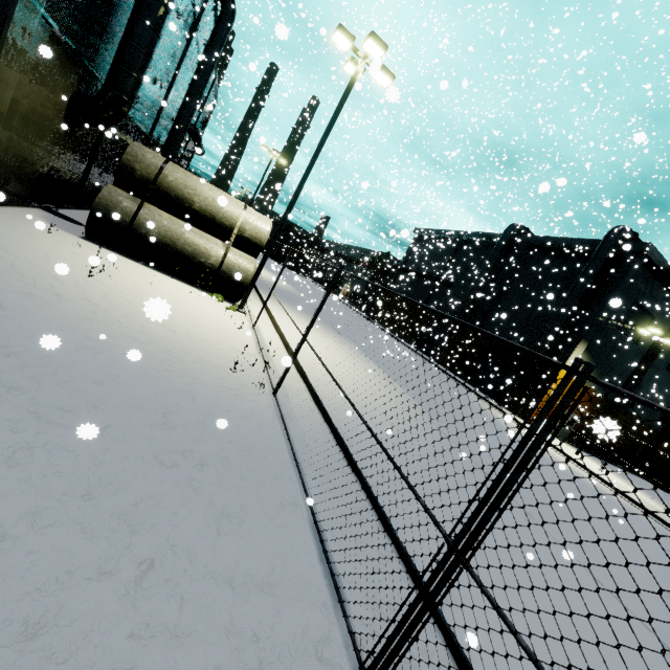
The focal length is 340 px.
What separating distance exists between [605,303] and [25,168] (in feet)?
111

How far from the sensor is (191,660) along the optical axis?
231 centimetres

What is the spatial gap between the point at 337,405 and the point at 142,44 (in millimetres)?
13788

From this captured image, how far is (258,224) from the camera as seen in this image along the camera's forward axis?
45.1 ft

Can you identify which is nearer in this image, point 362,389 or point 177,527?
point 177,527

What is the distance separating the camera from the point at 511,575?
5.08 metres

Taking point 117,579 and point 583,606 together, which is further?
point 583,606

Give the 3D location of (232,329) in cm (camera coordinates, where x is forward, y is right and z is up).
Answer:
(1024, -312, 18)

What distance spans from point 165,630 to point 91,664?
0.45m

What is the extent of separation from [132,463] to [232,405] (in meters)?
2.30

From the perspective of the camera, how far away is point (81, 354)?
5.00 metres

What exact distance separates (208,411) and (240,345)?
3953 millimetres

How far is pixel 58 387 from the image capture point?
13.5 ft

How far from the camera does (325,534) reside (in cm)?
408

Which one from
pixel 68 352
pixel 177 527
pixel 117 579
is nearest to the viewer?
pixel 117 579

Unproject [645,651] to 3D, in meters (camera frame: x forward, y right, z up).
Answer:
(5.01, 4.64, -4.74)

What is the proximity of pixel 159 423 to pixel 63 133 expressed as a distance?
13.3 m

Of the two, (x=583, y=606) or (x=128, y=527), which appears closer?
(x=128, y=527)

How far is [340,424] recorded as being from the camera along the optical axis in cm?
713

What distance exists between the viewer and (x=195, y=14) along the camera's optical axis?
1991 centimetres

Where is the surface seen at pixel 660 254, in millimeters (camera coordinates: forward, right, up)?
(24641, 23909, 5891)

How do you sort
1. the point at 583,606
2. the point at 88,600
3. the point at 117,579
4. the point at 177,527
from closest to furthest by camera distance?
the point at 88,600, the point at 117,579, the point at 177,527, the point at 583,606

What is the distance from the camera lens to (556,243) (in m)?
30.4
